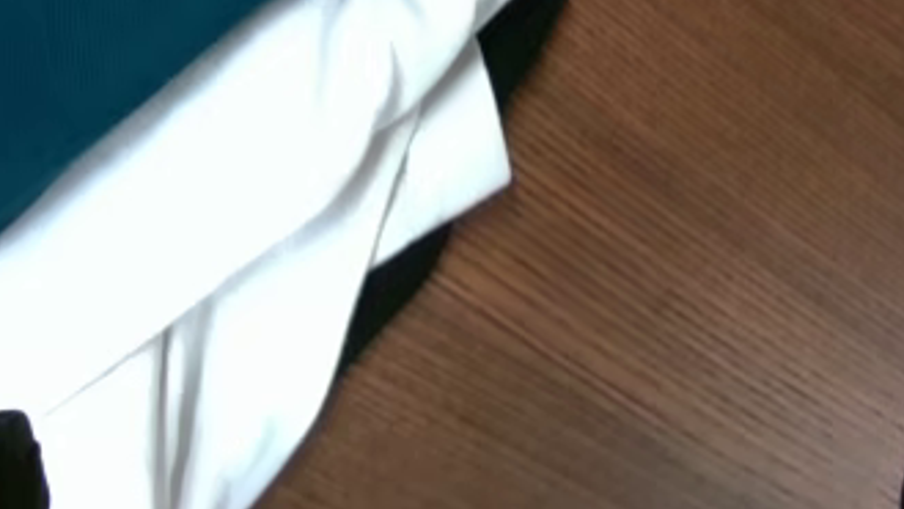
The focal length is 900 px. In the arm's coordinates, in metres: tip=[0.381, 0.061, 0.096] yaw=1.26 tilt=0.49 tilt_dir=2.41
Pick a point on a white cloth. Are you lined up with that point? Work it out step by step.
White cloth: pixel (155, 306)
Going straight down, the gripper lands at: (375, 291)
Error right in the picture ≈ -0.044 m
Error up in the picture ≈ 0.002 m
Picture right, in the arm's axes = (cos(yaw), sin(yaw)) = (cos(1.26), sin(1.26)) = (0.306, 0.952)
Picture up, in the arm's axes = (-sin(yaw), cos(yaw)) = (-0.952, 0.306)
Move = error right * picture right + error up * picture up = -0.044 * (0.306, 0.952) + 0.002 * (-0.952, 0.306) = (-0.015, -0.041) m
Goal = tip + move = (0.381, 0.061) + (-0.015, -0.041) = (0.366, 0.020) m
Length of the move = sqrt((-0.015)^2 + (-0.041)^2) = 0.044 m
Lined up (within 0.02 m)? 0.044 >= 0.02, so no
